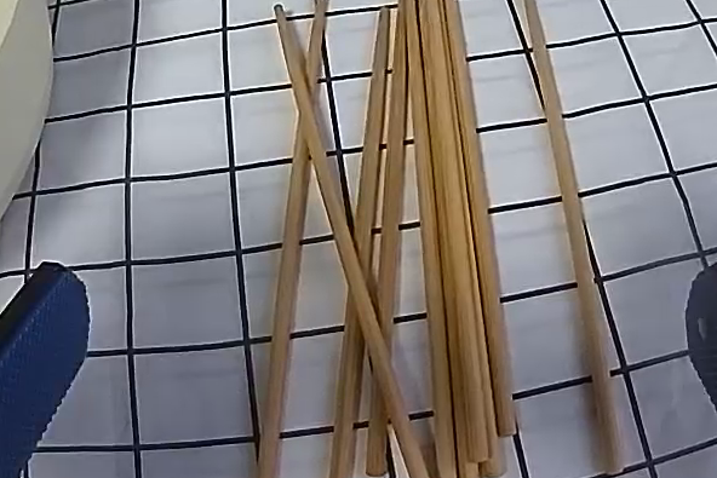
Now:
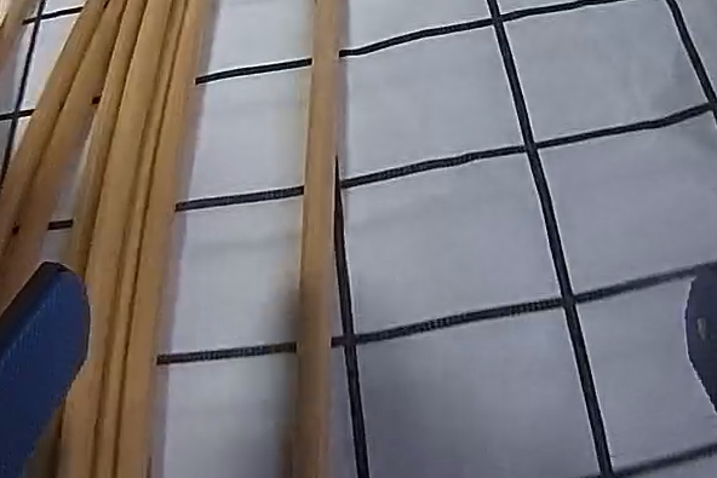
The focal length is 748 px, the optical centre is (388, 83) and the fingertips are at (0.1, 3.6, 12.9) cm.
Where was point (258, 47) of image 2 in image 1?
[505, 112]
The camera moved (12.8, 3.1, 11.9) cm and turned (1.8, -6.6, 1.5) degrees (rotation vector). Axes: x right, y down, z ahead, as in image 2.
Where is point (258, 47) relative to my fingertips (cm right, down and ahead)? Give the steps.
In image 1: (505, 112)
Lens distortion: small
With the camera's turn undone = (505, 112) rotated by (-1.8, 6.6, -1.5) degrees = (597, 132)
Shift in x = 597 - 258 = 339 px
Pixels from centre = 597 - 388 = 209 px
Depth = (focal length * move right - pixels from centre * move ahead) / shift = (748 * 12.8 - 209 * 11.9) / 339 = (9574.4 - 2487.1) / 339 = 7087.3 / 339 = 20.9 cm
Right of the camera = (x - centre x) * depth / focal length = (258 - 388) * 20.9 / 748 = -3.6 cm
Down from the camera = (y - centre y) * depth / focal length = (47 - 83) * 20.9 / 748 = -1.0 cm
Offset = (right, down, depth) - fingertips = (-3.6, -1.0, 20.9) - (0.1, 3.6, 12.9) = (-3.7, -4.6, 8.0) cm
Between the fingers? no
